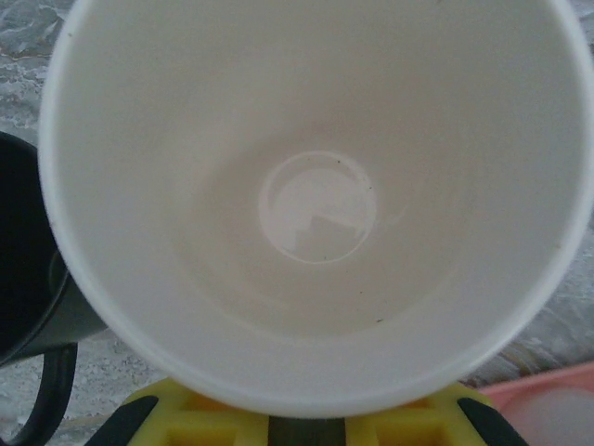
what is distance of the surface at (564, 371) to the camera
Give it in centimeters. No need to be exact. Answer in JSON.
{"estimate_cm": 20}
What's the z-distance of the surface at (174, 109) from the camera? Give it in centimeters. No need to be exact. Answer in JSON.
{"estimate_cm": 9}
From the camera, how far is the surface at (405, 32)? Give it in centimeters. No need to be exact. Answer in JSON.
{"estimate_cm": 8}
